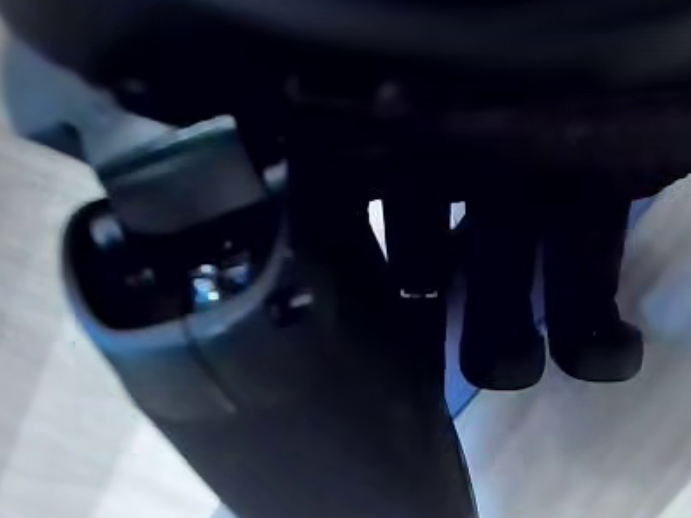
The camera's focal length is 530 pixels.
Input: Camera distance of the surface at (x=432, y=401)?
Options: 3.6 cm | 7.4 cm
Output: 7.4 cm
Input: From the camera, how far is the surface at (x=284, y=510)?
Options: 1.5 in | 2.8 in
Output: 2.8 in
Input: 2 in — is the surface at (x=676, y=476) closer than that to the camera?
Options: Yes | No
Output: No
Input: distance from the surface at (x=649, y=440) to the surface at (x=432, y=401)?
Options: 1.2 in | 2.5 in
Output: 2.5 in
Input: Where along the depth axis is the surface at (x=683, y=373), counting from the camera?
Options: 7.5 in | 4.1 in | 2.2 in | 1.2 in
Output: 4.1 in
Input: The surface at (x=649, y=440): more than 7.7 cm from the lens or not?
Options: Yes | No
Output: Yes
